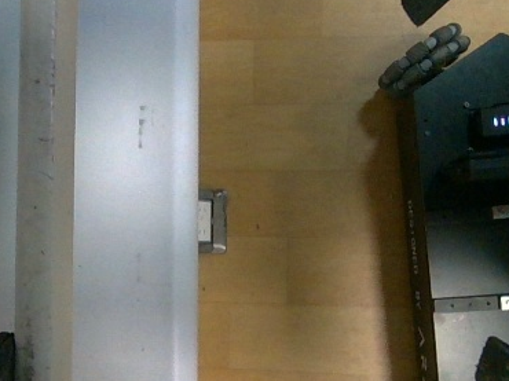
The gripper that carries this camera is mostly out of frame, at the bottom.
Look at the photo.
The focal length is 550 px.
In this image, the depth of the handle located at [47, 259] is roughly 9.4cm.
With the gripper as reference, the handle located at [47, 259] sits to the left.
As shown by the wrist cam, the gripper reaches the handle located at [47, 259] in aim by moving up.
